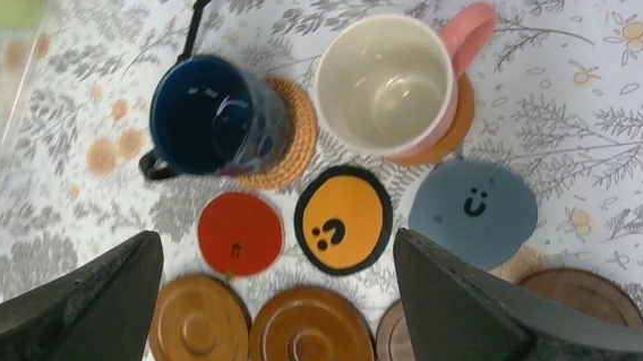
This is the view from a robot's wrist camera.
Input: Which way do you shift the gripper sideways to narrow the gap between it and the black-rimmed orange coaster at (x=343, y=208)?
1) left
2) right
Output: 2
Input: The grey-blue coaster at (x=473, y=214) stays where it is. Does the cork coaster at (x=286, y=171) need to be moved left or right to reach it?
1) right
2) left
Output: 1
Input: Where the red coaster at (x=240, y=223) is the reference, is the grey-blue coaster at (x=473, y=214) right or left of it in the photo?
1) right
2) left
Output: 1
